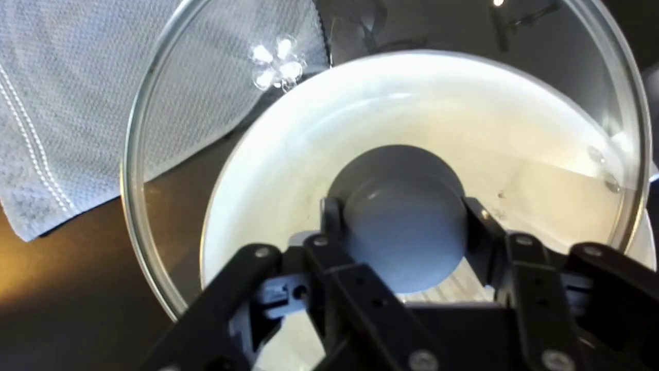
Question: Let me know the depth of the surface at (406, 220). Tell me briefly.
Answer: About 0.144 metres from the camera.

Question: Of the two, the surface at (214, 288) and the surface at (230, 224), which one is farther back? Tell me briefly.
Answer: The surface at (230, 224), I'd say.

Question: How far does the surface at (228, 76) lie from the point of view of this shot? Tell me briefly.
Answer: 0.304 metres or so.

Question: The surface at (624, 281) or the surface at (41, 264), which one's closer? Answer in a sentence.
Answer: The surface at (624, 281) is in front.

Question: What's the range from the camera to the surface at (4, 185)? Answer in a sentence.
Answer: The depth is 0.339 metres.

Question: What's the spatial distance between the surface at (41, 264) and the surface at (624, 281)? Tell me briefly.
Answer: About 0.423 metres apart.

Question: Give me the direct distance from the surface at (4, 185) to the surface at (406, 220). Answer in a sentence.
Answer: They're about 0.377 metres apart.

